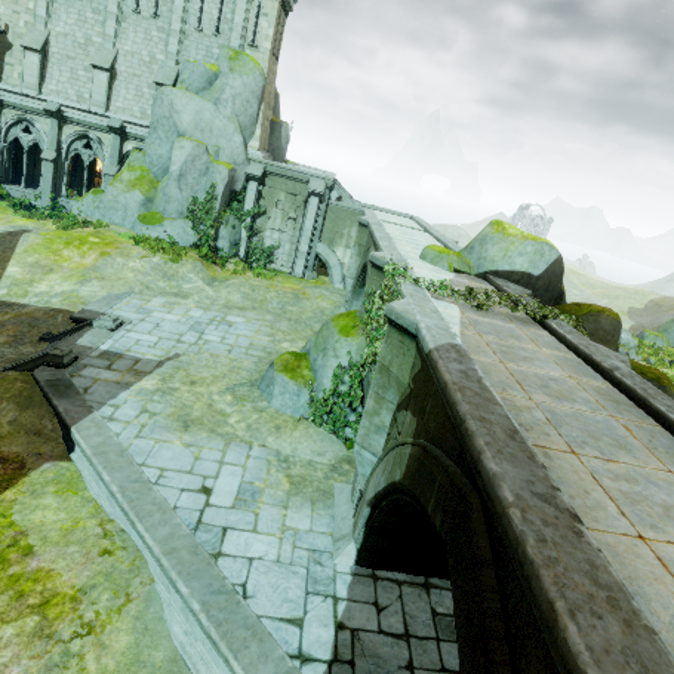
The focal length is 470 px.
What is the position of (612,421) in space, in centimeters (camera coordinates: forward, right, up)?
(668, 397, -119)

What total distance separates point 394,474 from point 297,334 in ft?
42.7

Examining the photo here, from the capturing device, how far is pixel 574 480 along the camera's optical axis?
499 centimetres

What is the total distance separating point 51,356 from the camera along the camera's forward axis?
13.8 m

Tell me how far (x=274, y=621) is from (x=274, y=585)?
661mm

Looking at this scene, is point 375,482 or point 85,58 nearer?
point 375,482

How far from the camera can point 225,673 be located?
806 centimetres

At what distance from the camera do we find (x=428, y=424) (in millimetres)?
6944

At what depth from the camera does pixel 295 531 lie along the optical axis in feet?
33.6

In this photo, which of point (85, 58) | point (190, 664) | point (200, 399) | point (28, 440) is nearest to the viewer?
point (190, 664)

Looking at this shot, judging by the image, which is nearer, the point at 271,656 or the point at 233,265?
the point at 271,656

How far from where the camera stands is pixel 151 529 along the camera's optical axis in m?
9.50

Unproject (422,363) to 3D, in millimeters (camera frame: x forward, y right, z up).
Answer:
(7909, 1455, -413)

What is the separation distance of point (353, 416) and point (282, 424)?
1.95 m

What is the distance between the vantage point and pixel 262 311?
71.6ft

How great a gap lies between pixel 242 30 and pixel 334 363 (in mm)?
20740

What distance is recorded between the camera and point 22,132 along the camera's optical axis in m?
28.9

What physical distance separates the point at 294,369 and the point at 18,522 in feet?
22.2

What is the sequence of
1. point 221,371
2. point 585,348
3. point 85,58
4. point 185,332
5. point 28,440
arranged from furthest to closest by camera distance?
1. point 85,58
2. point 185,332
3. point 221,371
4. point 28,440
5. point 585,348

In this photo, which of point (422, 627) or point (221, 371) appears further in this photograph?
point (221, 371)

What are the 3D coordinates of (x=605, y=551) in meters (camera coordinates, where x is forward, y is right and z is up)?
(4.05, 2.28, -1.80)

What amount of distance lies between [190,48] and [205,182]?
24.4 ft

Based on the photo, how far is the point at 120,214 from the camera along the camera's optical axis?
1005 inches
